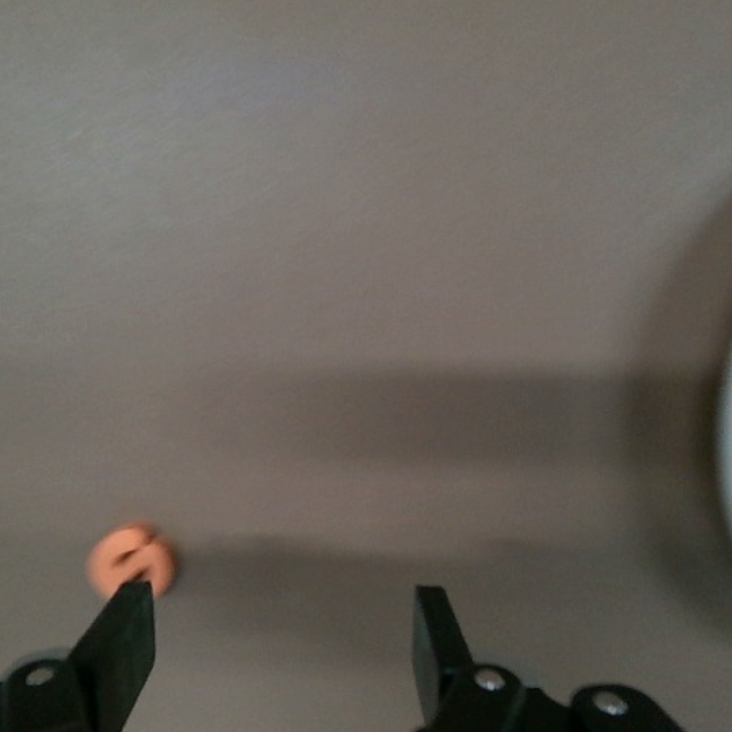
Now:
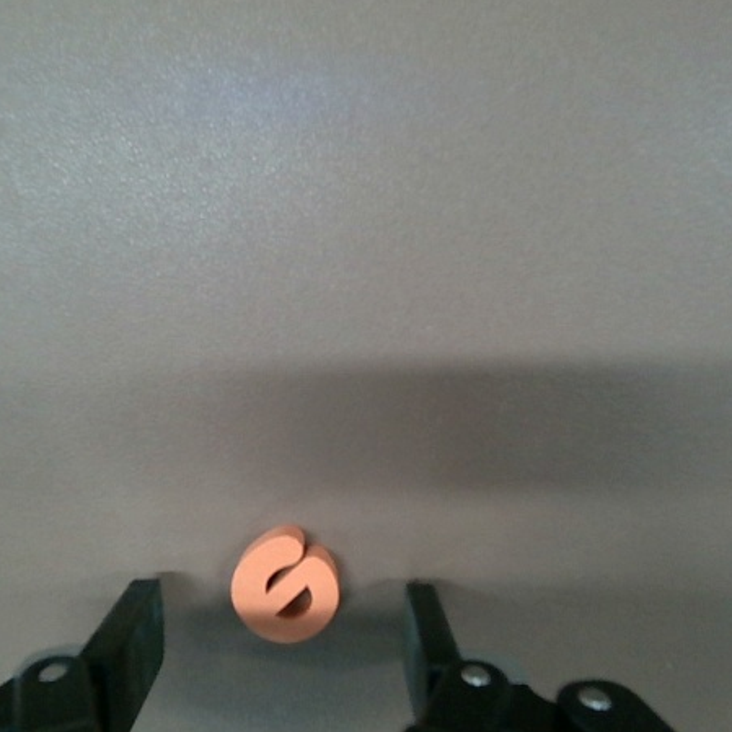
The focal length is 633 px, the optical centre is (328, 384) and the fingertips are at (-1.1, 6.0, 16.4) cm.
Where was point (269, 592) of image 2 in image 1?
[119, 568]
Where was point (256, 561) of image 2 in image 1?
[107, 545]
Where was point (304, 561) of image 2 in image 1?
[146, 547]
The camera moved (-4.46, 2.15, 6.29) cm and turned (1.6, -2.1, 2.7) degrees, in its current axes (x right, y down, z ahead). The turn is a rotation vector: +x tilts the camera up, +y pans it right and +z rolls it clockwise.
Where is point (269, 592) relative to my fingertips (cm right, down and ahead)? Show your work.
Match in image 1: (119, 568)
Lens distortion: small
Corrected for the turn = (119, 568) rotated by (-1.6, 2.1, -2.7) degrees = (152, 594)
Shift in x = 152 - 269 = -117 px
Pixels from centre = 152 - 328 = -176 px
Depth = (focal length * move right - pixels from centre * move ahead) / shift = (633 * (-4.46) - (-176) * 6.29) / (-117) = (-2823.18 - (-1107.04)) / (-117) = -1716.14 / (-117) = 14.7 cm
Right of the camera = (x - centre x) * depth / focal length = (269 - 328) * 14.7 / 633 = -1.4 cm
Down from the camera = (y - centre y) * depth / focal length = (592 - 384) * 14.7 / 633 = 4.8 cm
Offset = (right, down, depth) - fingertips = (-1.4, 4.8, 14.7) - (-1.1, 6.0, 16.4) = (-0.3, -1.2, -1.7) cm
Between the fingers? maybe
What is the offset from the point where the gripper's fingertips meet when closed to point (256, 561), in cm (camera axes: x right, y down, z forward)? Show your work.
Match in image 1: (107, 545)
Lens distortion: small
Corrected for the turn = (107, 545) rotated by (-1.6, 2.1, -2.7) degrees = (139, 572)
Shift in x = 139 - 256 = -117 px
Pixels from centre = 139 - 328 = -189 px
Depth = (focal length * move right - pixels from centre * move ahead) / shift = (633 * (-4.46) - (-189) * 6.29) / (-117) = (-2823.18 - (-1188.81)) / (-117) = -1634.37 / (-117) = 14.0 cm
Right of the camera = (x - centre x) * depth / focal length = (256 - 328) * 14.0 / 633 = -1.6 cm
Down from the camera = (y - centre y) * depth / focal length = (561 - 384) * 14.0 / 633 = 3.9 cm
Offset = (right, down, depth) - fingertips = (-1.6, 3.9, 14.0) - (-1.1, 6.0, 16.4) = (-0.5, -2.1, -2.4) cm
Between the fingers? no
